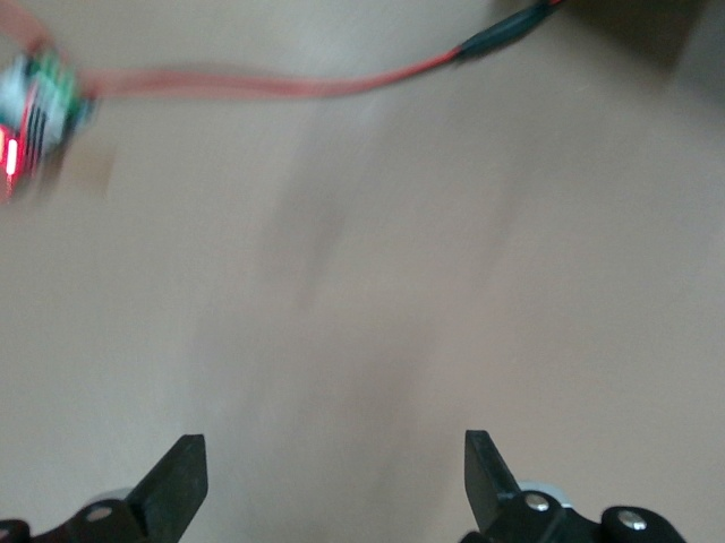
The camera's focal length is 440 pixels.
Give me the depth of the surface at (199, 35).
22.1 centimetres.
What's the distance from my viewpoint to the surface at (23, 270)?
22.3 centimetres.
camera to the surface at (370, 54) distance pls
23.3 centimetres.
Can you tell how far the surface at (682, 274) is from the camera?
27.1 centimetres.
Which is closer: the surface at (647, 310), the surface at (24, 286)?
The surface at (24, 286).
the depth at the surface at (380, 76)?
23.4 centimetres.
